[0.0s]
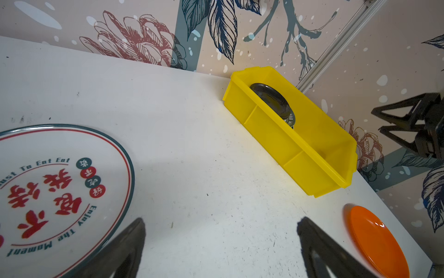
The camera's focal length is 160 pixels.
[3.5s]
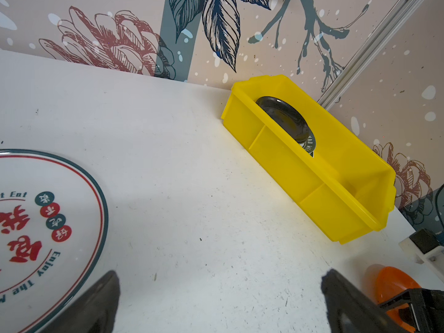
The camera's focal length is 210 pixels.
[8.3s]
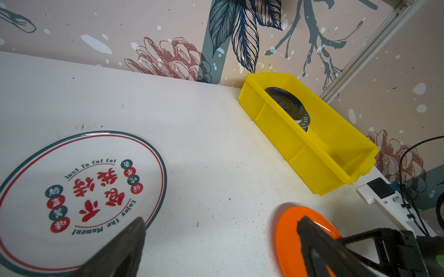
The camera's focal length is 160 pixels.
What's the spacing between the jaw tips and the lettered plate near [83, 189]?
254 millimetres.
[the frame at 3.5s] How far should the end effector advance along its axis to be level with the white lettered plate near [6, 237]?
102 millimetres.
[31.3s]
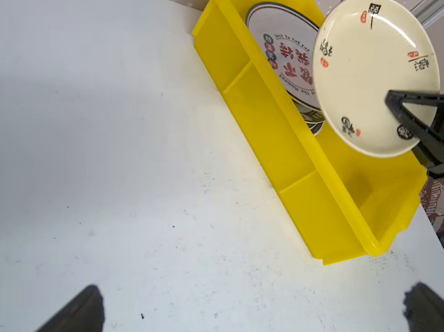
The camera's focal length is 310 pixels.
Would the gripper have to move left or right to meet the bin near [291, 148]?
Right.
